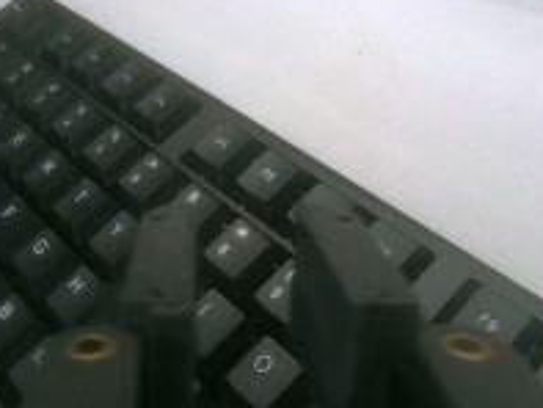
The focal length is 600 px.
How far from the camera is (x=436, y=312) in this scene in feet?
0.468

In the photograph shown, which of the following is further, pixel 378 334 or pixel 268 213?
pixel 268 213

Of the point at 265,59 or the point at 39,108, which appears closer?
the point at 39,108

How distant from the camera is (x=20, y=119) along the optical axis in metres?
0.197

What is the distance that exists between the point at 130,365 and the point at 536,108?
0.172 metres

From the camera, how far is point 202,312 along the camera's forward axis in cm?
14.6

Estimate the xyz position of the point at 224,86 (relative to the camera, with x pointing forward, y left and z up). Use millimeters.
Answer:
(223, 18, 44)

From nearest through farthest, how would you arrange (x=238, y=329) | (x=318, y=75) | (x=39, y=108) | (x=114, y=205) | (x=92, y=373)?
1. (x=92, y=373)
2. (x=238, y=329)
3. (x=114, y=205)
4. (x=39, y=108)
5. (x=318, y=75)

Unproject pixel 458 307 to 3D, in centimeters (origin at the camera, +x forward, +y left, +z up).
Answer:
(14.0, -4.1, -2.3)

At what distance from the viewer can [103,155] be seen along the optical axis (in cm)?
18.1

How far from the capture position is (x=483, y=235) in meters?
0.175

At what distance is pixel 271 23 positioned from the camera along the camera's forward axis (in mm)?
240

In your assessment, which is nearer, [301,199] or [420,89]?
[301,199]

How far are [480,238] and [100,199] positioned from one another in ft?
0.354

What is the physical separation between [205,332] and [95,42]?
125 mm

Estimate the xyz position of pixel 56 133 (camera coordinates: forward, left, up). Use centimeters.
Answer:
(19.1, 7.1, 2.3)

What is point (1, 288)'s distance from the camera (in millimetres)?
160

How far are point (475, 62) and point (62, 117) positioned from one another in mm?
140

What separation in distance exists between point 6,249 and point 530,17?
0.191 meters

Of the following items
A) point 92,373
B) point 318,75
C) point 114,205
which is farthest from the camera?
point 318,75

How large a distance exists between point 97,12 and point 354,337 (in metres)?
0.229

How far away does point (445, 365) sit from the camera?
0.069 m

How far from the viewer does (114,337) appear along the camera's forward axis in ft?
0.222
